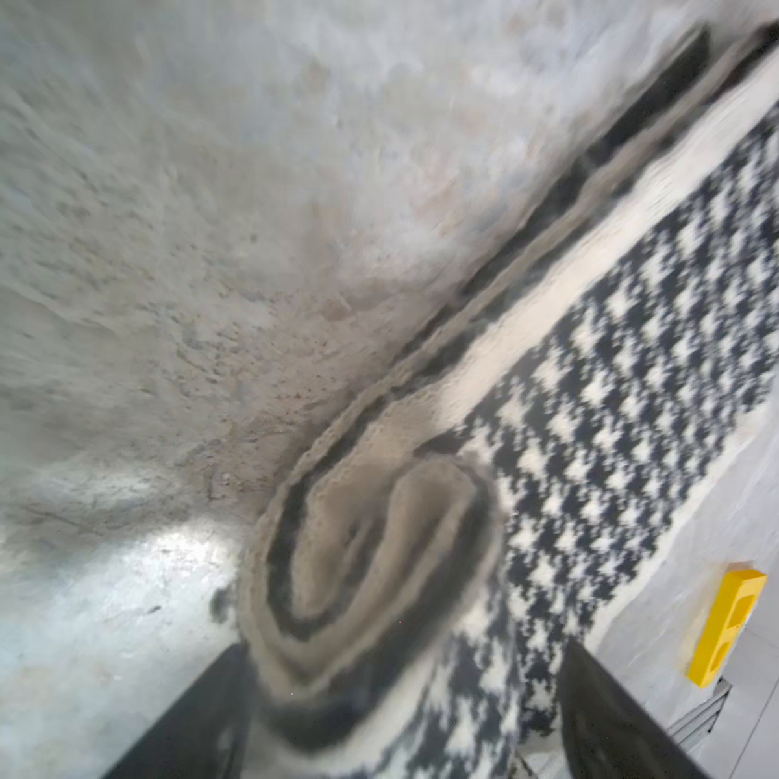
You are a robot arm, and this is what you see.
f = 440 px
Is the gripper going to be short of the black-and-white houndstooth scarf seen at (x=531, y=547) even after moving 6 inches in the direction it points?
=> nope
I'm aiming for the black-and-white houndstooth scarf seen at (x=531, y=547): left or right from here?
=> right
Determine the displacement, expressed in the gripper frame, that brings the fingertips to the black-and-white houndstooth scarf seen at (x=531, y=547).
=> right 1.9 inches, then down 1.5 inches, then forward 2.7 inches
